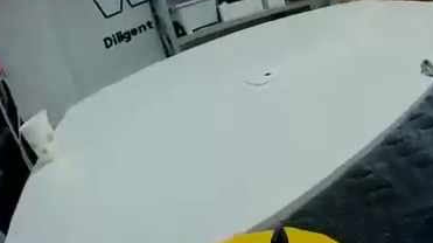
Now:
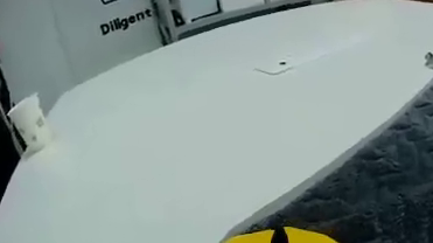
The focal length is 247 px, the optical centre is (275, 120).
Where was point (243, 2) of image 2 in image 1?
[243, 11]
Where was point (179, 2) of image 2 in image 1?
[179, 13]
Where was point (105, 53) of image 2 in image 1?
[109, 66]
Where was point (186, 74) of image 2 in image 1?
[184, 90]
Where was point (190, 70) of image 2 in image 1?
[189, 87]
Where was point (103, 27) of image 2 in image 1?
[106, 40]
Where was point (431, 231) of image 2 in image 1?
out of view
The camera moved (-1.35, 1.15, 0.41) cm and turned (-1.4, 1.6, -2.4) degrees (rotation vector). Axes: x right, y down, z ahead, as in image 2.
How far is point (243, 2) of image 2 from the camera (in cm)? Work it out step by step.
In image 1: (243, 11)
Lens distortion: too large to triangulate
Estimated depth ≈ 220.4 cm
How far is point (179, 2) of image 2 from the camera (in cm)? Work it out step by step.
In image 1: (179, 13)
Lens distortion: too large to triangulate
Estimated depth ≈ 189.0 cm
